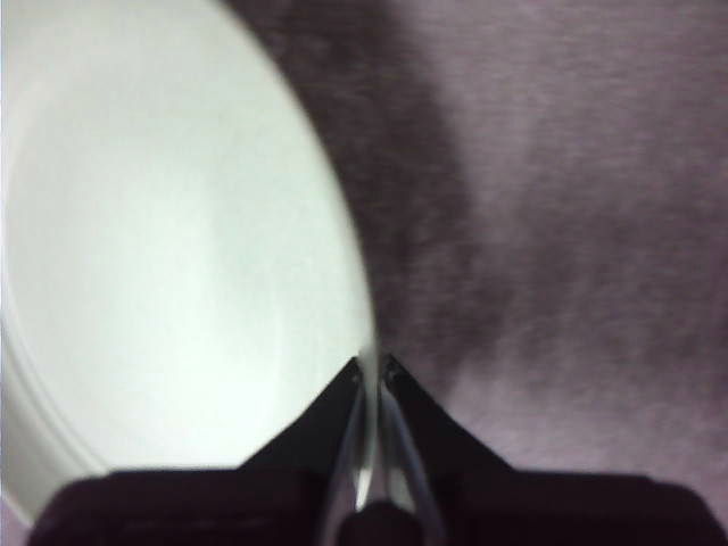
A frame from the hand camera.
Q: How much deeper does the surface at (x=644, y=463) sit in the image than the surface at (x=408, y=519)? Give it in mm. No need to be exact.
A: 51 millimetres
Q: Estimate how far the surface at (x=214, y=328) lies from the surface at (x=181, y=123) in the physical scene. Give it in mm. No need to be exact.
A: 62 millimetres
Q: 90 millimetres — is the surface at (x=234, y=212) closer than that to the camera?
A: no
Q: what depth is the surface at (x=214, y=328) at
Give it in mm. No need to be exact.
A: 159 millimetres
